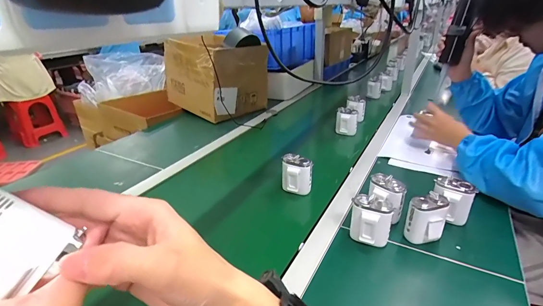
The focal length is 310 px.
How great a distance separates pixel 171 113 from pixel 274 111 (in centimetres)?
40.0

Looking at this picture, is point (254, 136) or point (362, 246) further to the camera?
point (254, 136)

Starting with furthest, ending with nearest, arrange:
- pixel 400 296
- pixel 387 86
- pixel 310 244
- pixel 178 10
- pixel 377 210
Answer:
1. pixel 387 86
2. pixel 310 244
3. pixel 377 210
4. pixel 400 296
5. pixel 178 10

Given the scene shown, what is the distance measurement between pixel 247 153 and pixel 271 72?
38.4 cm

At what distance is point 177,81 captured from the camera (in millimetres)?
1234

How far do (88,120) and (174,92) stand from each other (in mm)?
513

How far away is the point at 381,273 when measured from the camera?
1.667ft

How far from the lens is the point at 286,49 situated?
4.686 ft

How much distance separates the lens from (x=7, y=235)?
6.62 inches

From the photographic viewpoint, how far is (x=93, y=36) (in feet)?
0.449

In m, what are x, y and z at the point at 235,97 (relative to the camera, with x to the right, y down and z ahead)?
(-0.133, -0.204, 1.140)

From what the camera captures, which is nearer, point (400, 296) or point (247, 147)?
point (400, 296)

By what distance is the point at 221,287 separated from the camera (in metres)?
0.211

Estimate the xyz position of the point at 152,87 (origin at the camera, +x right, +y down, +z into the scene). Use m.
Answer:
(-0.611, -0.337, 1.592)

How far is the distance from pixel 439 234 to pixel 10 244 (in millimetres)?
589

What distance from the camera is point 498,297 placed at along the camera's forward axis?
469mm

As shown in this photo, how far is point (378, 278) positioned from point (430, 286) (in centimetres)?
7.9

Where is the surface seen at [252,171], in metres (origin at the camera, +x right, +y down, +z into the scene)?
(-0.075, 0.071, 1.227)

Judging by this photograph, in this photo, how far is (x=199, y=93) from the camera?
115.2cm

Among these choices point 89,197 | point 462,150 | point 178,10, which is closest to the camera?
point 178,10

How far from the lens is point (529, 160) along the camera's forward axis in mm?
614

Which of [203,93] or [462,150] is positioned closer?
[462,150]
